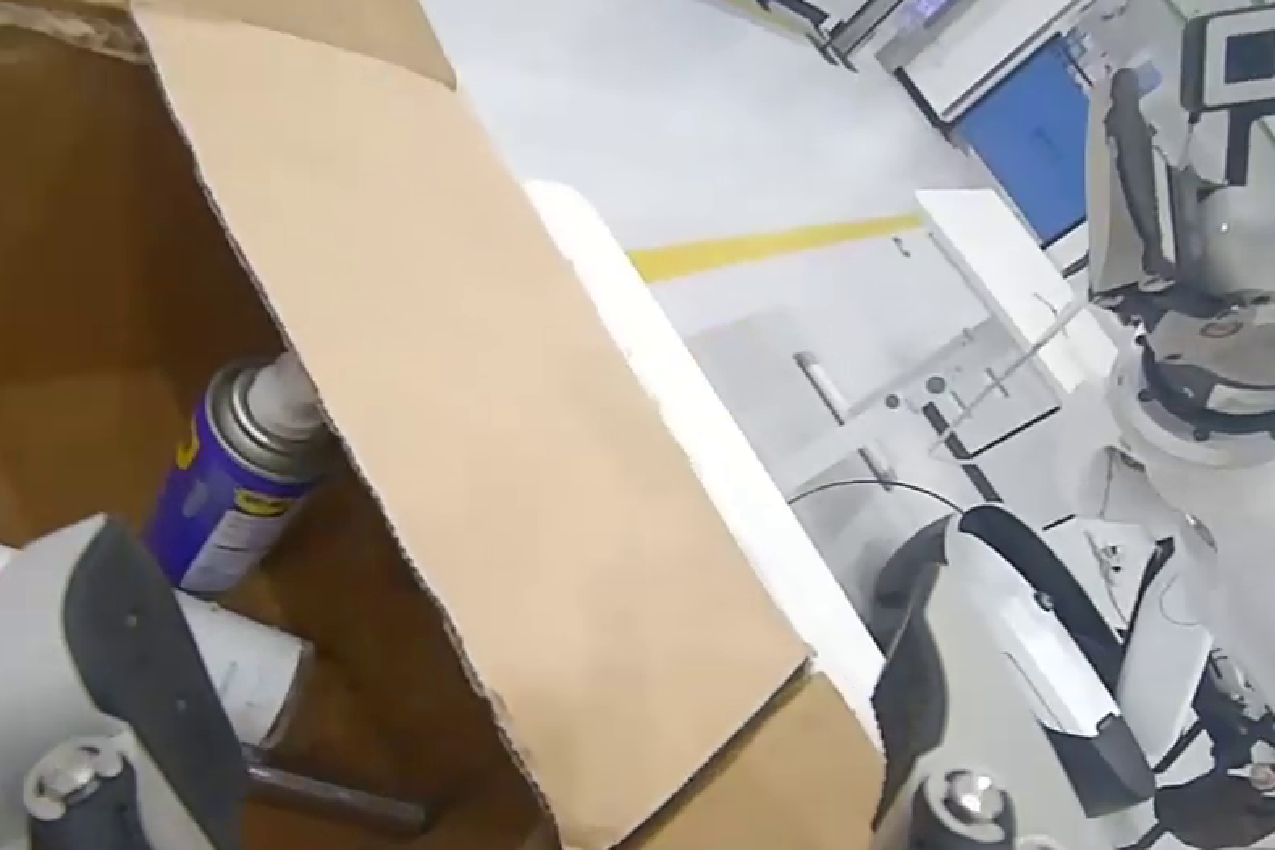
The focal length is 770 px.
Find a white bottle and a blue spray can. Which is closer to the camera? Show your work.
White bottle: pixel (254, 666), depth ≈ 26.2 cm
Blue spray can: pixel (254, 453), depth ≈ 22.7 cm
Compare the depths: 22.7 < 26.2
Closer to the camera: blue spray can
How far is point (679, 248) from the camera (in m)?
2.271
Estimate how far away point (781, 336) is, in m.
2.357
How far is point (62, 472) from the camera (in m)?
0.287
